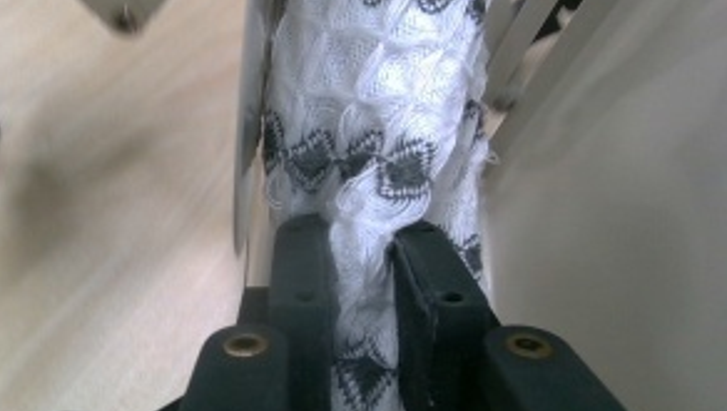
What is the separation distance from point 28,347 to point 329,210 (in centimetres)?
11.7

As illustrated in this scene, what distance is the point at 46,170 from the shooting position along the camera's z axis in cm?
18.5

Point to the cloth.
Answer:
(377, 90)

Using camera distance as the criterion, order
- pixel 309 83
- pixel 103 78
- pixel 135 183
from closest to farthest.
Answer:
pixel 309 83 → pixel 135 183 → pixel 103 78

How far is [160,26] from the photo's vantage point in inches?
9.29

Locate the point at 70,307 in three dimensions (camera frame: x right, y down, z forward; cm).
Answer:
(-9.4, 3.3, 16.3)

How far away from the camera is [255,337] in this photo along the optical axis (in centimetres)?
6.9

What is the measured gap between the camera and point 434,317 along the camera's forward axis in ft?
0.256

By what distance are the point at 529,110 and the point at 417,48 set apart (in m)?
0.129

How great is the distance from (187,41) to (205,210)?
8.8cm

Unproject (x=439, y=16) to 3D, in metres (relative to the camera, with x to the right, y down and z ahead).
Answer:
(0.013, -0.034, 0.101)

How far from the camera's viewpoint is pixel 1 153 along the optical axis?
184 millimetres

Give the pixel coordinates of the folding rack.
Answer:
[646,178]

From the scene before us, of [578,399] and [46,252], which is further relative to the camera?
[46,252]

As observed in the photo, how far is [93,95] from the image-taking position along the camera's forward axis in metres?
0.207

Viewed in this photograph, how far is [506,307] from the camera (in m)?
0.217

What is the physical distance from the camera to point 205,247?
0.611 ft

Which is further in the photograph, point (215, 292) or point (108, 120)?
point (108, 120)

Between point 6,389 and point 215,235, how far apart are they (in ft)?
0.265
